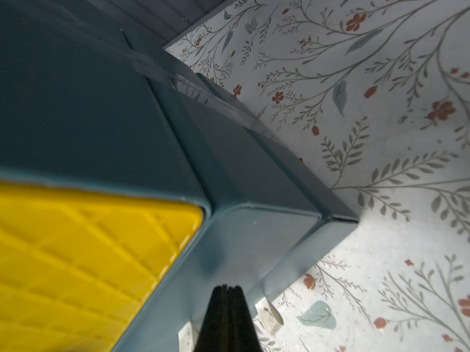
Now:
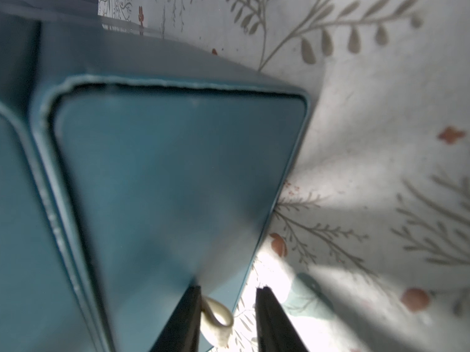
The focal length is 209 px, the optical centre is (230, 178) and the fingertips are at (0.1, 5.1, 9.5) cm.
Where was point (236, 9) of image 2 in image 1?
[326, 153]
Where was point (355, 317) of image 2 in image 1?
[348, 329]
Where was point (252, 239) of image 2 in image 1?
[290, 273]
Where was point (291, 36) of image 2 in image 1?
[355, 188]
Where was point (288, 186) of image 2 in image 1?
[329, 253]
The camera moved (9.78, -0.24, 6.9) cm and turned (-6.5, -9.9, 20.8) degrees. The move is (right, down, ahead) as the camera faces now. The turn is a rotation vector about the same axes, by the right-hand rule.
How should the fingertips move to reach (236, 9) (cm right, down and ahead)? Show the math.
Match in image 1: (326, 153)
Lens distortion: small
With the camera's turn undone = (326, 153) rotated by (6.5, 9.9, -20.8) degrees = (355, 81)
Disparity in x = 355 - 236 = 119 px
Pixels from centre = 355 - 230 = 125 px
Depth = (focal length * move right - pixels from centre * move ahead) / disparity = (209 * 9.78 - 125 * 6.9) / 119 = (2044.02 - 862.5) / 119 = 1181.52 / 119 = 9.9 cm
Right of the camera ≈ 0.3 cm
Down from the camera ≈ -7.5 cm
Offset = (right, down, depth) - fingertips = (0.3, -7.5, 9.9) - (0.1, 5.1, 9.5) = (0.2, -12.6, 0.4) cm
If I closed now, would that point be between the fingertips? no
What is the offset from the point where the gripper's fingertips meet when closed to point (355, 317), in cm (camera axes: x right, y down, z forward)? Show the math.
Match in image 1: (348, 329)
Lens distortion: small
With the camera's turn undone = (348, 329) rotated by (6.5, 9.9, -20.8) degrees = (439, 254)
Disparity in x = 439 - 355 = 84 px
Pixels from centre = 439 - 230 = 209 px
Depth = (focal length * move right - pixels from centre * move ahead) / disparity = (209 * 9.78 - 209 * 6.9) / 84 = (2044.02 - 1442.1) / 84 = 601.92 / 84 = 7.2 cm
Right of the camera ≈ 4.3 cm
Down from the camera ≈ 4.5 cm
Offset = (right, down, depth) - fingertips = (4.3, 4.5, 7.2) - (0.1, 5.1, 9.5) = (4.2, -0.6, -2.3) cm
If I closed now, would that point be between the fingertips? maybe
